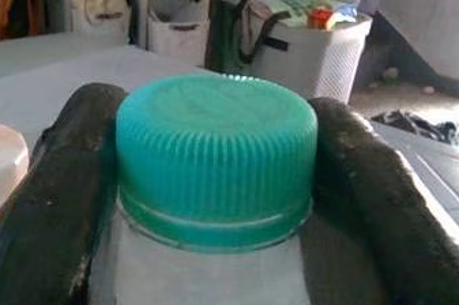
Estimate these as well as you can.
Looking at the teal ribbed cap at pixel (217, 149), how wide is it?
[A] 2.8 cm
[B] 4.7 cm
[C] 7.8 cm
Answer: A
Depth of the teal ribbed cap at pixel (217, 149) from the viewer?
[A] 12.8 cm
[B] 4.1 cm
[C] 7.3 cm
[D] 22.5 cm
Answer: C
